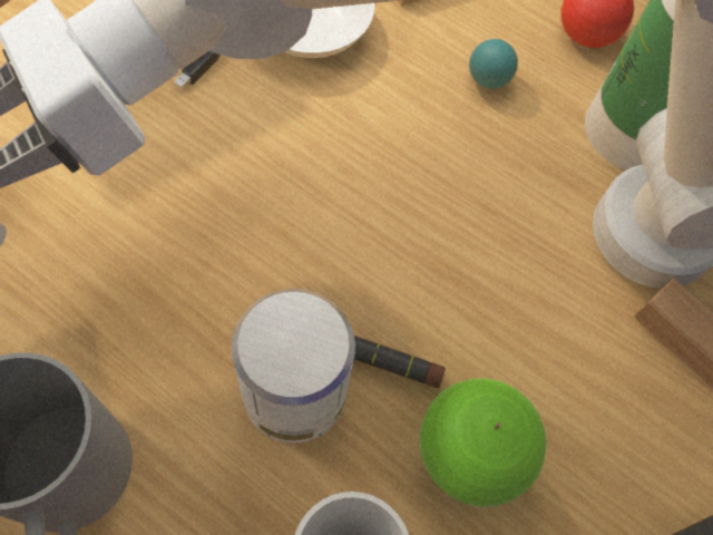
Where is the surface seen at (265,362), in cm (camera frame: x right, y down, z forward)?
(-5.3, 5.6, 43.9)

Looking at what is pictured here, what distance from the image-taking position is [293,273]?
0.58 m

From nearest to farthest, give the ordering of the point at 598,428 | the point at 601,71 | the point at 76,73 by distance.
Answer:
the point at 76,73 → the point at 598,428 → the point at 601,71

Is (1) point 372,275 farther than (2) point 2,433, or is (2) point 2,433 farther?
(1) point 372,275

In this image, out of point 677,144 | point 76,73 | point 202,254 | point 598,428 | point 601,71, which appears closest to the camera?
point 76,73

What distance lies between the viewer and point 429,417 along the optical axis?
0.49 metres

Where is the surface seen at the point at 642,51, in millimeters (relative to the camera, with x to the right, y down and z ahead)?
(213, -160, 556)

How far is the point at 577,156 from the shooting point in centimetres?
65.1

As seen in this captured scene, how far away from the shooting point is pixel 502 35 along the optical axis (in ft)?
2.31

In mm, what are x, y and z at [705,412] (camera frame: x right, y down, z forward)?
(261, 109, 560)

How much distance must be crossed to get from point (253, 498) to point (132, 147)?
9.74 inches

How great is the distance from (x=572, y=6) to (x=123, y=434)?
519 millimetres

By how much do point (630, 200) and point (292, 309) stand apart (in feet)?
0.99

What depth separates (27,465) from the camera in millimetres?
507

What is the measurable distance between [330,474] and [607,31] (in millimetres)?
452

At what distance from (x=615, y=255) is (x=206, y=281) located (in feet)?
1.05

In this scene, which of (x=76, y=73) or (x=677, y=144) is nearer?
(x=76, y=73)

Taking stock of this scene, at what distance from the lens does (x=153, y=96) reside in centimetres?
64.7

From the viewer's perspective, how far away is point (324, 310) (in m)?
0.46

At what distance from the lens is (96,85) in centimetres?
40.3

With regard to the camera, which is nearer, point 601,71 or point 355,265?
point 355,265

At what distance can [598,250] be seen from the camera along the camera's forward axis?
613 mm

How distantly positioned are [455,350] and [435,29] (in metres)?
0.32
